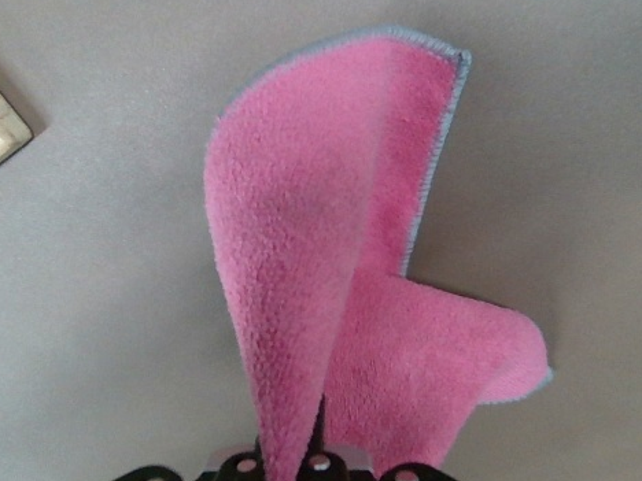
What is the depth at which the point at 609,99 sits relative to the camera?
20.0cm

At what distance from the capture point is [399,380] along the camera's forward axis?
223 millimetres

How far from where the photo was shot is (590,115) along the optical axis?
20.4 cm

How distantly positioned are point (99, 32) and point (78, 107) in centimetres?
3.6

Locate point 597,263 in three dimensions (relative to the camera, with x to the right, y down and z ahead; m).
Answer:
(0.122, 0.010, 0.231)

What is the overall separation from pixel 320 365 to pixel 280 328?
16 mm

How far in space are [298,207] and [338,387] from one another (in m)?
0.091

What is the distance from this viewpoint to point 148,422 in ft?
1.041

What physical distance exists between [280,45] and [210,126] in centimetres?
4.6

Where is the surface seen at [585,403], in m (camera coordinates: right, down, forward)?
(0.133, 0.082, 0.264)

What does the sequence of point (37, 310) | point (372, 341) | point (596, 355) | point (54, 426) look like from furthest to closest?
point (54, 426) > point (37, 310) > point (596, 355) > point (372, 341)

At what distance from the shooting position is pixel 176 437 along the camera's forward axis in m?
0.321

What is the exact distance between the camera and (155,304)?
0.280 metres

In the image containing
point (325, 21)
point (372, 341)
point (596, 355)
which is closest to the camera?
point (325, 21)

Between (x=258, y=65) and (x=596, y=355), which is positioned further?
(x=596, y=355)

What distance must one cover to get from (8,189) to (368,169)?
0.183 metres

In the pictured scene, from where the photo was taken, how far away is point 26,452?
347 mm

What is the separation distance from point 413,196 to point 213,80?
98 millimetres

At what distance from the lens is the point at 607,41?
191 mm

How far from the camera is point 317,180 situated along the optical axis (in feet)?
0.550

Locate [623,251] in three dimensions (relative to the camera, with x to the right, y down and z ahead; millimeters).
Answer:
(131, 5, 226)

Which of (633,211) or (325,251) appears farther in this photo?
(633,211)

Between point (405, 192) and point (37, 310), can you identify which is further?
point (37, 310)
